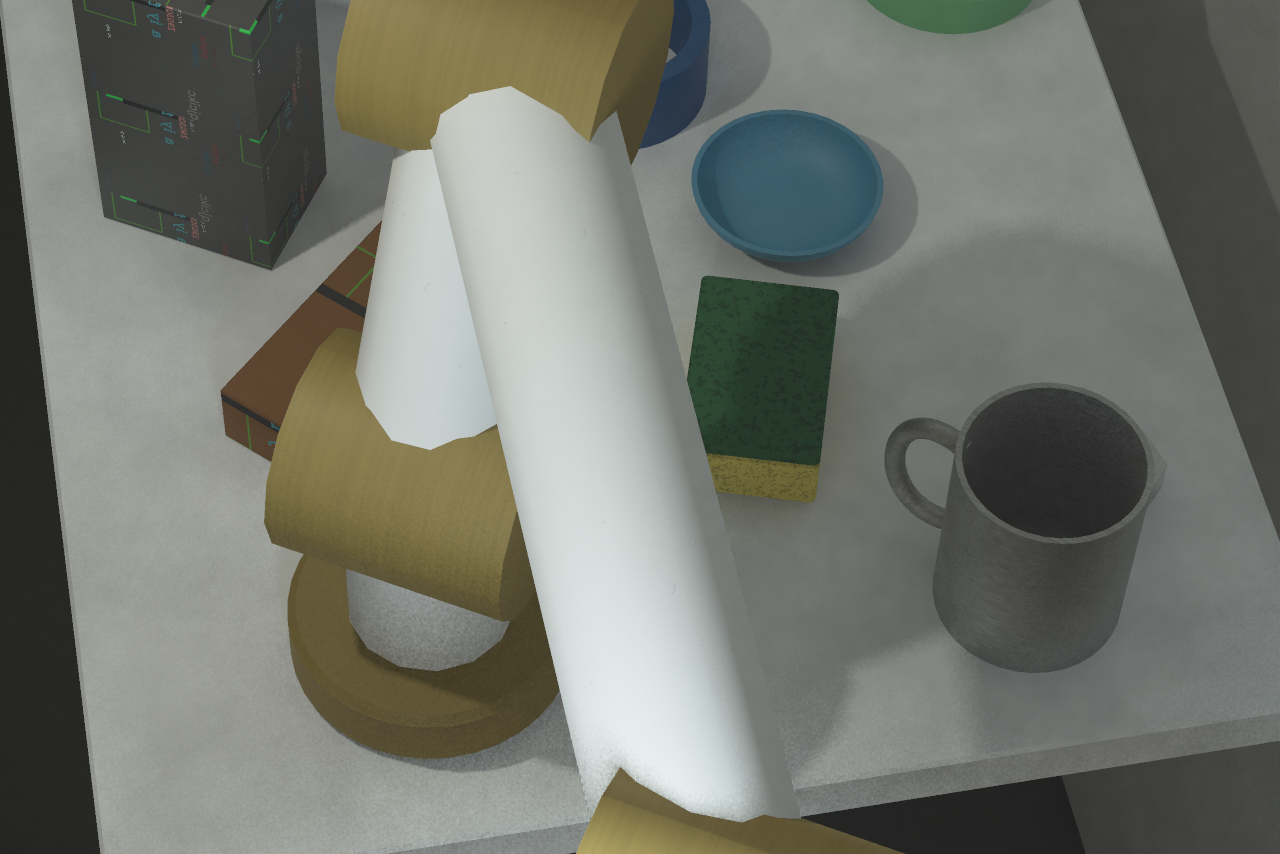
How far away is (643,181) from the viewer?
178.2 centimetres

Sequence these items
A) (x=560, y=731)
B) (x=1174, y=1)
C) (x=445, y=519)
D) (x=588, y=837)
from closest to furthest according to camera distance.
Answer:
(x=588, y=837) < (x=445, y=519) < (x=560, y=731) < (x=1174, y=1)

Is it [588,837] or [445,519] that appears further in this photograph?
[445,519]

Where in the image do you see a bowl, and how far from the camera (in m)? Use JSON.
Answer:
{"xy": [787, 185], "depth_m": 1.778}

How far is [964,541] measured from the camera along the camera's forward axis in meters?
1.562

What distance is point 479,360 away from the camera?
1438 millimetres

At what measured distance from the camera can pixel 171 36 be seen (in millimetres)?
1623

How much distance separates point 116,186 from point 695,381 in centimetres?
31.4

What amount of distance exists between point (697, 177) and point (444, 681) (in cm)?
33.2

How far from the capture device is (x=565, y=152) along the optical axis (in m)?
1.356

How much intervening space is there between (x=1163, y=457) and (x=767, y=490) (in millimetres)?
197

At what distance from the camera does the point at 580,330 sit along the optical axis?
1.324 metres

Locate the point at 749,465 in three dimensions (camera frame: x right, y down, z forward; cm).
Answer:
(5.2, 1.8, 164.3)

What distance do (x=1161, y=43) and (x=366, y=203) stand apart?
1.853 ft

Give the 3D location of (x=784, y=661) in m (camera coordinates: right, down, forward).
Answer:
(0.067, 0.109, 1.610)

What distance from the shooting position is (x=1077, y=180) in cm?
179.1

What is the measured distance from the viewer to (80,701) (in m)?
2.590

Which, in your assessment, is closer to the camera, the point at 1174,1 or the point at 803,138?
the point at 803,138
